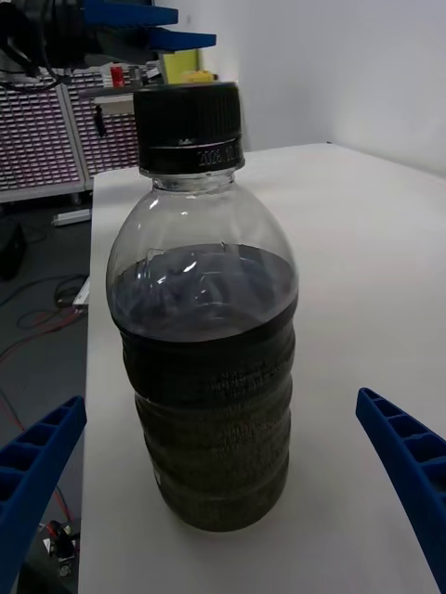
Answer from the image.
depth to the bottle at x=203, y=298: 10.6 cm.
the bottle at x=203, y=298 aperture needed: 6.2 cm.
